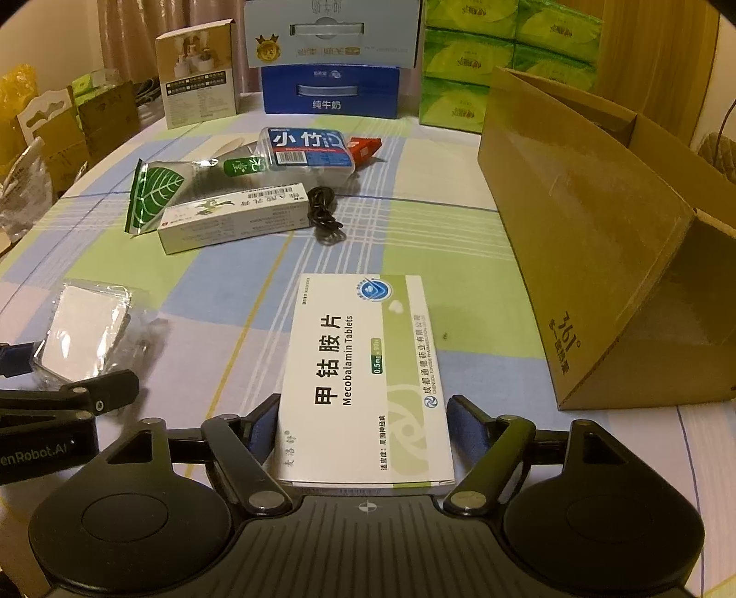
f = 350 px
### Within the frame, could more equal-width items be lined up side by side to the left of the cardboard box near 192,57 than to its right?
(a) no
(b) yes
a

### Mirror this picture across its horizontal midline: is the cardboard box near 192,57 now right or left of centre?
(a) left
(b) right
a

